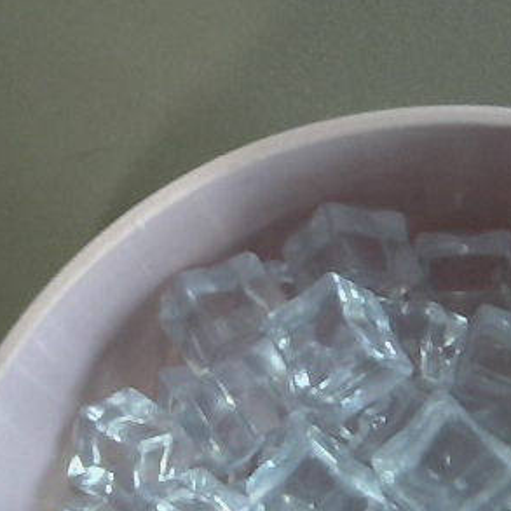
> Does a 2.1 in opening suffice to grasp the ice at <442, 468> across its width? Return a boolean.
true
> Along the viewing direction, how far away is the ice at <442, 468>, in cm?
18.1 cm
